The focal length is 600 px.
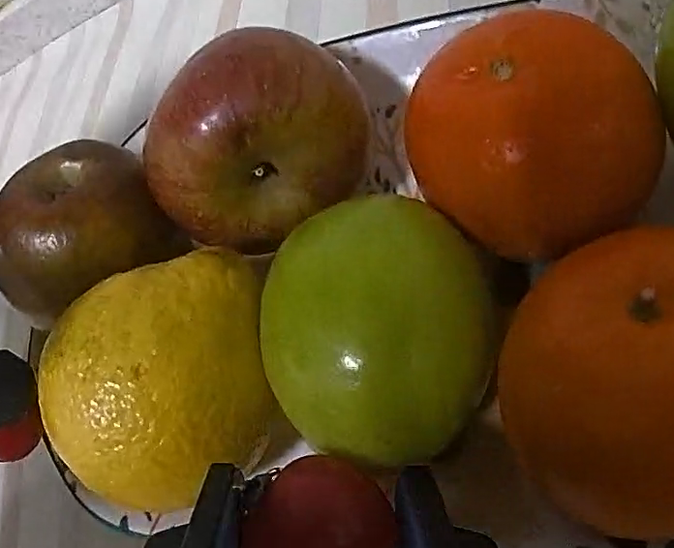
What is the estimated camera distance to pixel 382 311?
11.5 cm

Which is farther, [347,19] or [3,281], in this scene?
[347,19]

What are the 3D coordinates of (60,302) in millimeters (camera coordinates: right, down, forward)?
(-79, 7, 159)

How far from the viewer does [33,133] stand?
12.55 inches

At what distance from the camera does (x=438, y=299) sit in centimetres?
11.7

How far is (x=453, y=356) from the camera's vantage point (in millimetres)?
116

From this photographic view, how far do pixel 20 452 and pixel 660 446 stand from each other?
0.153m

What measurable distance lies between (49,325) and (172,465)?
70 mm

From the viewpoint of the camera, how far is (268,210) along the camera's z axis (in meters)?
0.155

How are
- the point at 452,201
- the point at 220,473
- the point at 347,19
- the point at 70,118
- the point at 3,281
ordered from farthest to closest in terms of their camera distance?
the point at 70,118 > the point at 347,19 > the point at 3,281 > the point at 452,201 > the point at 220,473

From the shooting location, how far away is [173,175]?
151 millimetres

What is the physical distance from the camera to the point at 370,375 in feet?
0.376

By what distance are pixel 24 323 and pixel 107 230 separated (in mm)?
127

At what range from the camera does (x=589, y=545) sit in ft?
0.349

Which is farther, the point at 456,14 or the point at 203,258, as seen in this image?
the point at 456,14

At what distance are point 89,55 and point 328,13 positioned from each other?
167 mm

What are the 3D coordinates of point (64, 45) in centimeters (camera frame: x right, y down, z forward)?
(-17.9, -15.6, 35.0)

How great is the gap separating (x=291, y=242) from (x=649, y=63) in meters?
0.121

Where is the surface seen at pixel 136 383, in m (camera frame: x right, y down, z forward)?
(-0.043, 0.023, 0.123)

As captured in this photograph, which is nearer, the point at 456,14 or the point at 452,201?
the point at 452,201

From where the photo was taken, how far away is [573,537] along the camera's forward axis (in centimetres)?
11.0

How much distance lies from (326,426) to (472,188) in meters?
0.060

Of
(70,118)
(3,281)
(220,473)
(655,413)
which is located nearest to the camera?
(655,413)
